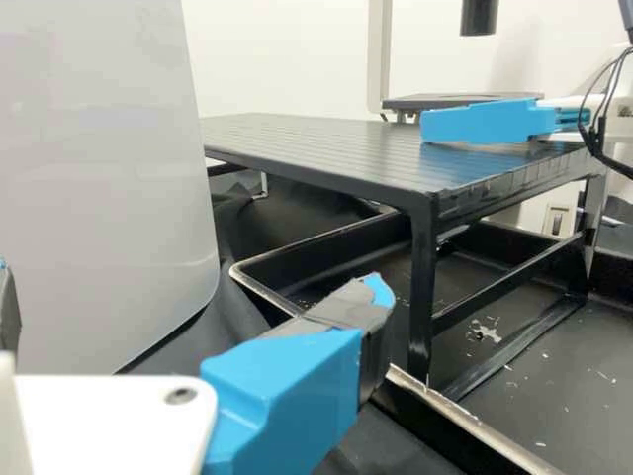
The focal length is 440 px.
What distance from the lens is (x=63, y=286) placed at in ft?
0.975

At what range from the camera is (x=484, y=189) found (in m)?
0.276

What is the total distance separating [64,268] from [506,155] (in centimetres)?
32.2

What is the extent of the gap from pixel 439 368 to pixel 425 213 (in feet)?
0.560

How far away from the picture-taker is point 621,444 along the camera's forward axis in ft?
0.950

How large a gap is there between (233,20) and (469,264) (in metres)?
0.803

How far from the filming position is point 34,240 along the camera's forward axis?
0.275 m

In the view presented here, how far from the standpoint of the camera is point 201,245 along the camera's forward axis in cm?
40.4

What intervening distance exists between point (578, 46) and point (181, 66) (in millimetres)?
640

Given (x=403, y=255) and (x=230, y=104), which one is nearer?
(x=403, y=255)

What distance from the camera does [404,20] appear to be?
88.6cm

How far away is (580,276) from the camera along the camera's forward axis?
45.3 centimetres

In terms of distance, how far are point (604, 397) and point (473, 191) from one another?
0.640ft

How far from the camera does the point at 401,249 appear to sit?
58.5 cm

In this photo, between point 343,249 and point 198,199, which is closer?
point 198,199

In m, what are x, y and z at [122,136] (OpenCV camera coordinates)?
(-0.136, -0.073, 0.315)

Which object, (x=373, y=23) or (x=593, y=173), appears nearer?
(x=593, y=173)

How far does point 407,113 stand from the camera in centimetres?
61.4

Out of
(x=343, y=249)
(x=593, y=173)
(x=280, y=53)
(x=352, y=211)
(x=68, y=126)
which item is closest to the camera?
(x=68, y=126)

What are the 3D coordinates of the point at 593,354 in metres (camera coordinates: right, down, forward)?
(0.233, 0.096, 0.374)

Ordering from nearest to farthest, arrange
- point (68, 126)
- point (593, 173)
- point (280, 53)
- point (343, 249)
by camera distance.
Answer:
point (68, 126), point (593, 173), point (343, 249), point (280, 53)

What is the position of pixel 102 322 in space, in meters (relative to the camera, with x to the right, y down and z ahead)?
(-0.155, 0.061, 0.327)

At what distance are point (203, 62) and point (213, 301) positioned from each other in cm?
77.9
